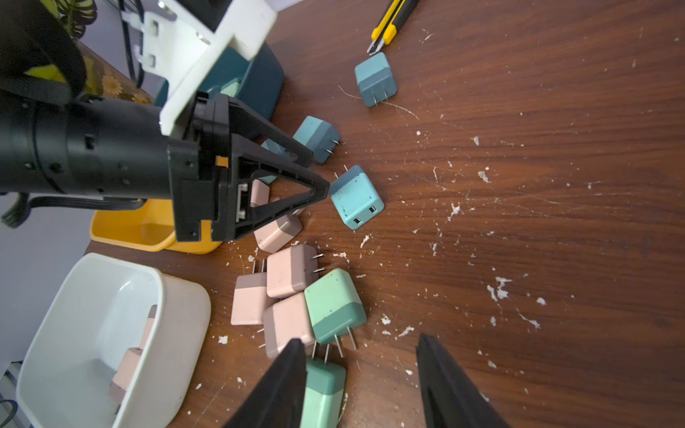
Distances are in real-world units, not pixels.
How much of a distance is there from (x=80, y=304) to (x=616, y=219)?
609mm

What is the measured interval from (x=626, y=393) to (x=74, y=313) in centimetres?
58.3

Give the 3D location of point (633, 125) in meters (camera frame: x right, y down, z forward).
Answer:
(0.221, -0.067, 0.188)

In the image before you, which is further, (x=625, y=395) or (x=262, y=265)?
(x=262, y=265)

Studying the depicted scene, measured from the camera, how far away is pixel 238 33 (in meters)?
0.138

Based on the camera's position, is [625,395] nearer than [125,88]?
Yes

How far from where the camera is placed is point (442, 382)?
0.068 meters

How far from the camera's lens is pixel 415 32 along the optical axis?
344mm

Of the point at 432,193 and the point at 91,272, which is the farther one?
the point at 91,272

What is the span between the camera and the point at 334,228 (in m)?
0.269

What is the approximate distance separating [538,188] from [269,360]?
288mm

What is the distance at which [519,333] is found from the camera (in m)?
0.169

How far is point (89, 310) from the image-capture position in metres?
0.346

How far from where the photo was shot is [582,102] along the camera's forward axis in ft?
0.692

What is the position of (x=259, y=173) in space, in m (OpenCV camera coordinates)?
(-0.066, -0.028, 0.169)

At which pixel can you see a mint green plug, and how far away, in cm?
(322, 388), 18.3 cm

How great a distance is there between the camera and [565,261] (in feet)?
0.568

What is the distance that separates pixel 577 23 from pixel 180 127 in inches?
14.64
